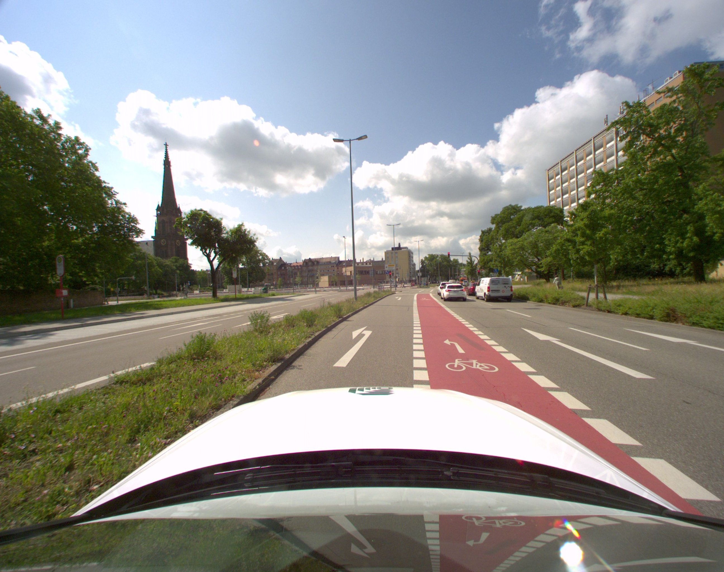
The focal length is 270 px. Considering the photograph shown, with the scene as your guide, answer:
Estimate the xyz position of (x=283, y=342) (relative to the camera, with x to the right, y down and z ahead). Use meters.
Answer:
(-1.80, 1.24, 5.86)

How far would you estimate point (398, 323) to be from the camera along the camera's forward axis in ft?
34.3

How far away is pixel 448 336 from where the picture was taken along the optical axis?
7.84m

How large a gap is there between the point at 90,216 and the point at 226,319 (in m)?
25.9

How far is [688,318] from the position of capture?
8237 mm

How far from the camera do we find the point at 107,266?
3311cm

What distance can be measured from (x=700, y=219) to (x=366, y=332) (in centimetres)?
2664

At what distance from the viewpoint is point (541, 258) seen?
37.4 m

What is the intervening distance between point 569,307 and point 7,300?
4539cm

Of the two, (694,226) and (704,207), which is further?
(694,226)

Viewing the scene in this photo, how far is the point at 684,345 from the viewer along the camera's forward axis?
6.21m

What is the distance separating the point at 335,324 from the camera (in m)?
10.2

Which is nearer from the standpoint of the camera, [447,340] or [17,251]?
[447,340]

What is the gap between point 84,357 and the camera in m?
6.90

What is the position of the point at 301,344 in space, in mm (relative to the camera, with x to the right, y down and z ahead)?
(-1540, 1402, 6365)

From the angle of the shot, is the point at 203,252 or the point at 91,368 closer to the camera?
the point at 91,368

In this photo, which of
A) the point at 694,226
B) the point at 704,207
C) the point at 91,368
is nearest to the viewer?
the point at 91,368

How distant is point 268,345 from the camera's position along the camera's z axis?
6.11 m

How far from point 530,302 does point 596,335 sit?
1220 cm

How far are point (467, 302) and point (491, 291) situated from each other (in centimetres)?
200

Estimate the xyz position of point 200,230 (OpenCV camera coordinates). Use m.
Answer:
(-19.80, -6.28, 32.27)

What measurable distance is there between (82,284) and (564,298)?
7340 cm

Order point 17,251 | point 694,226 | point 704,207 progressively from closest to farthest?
point 704,207
point 694,226
point 17,251
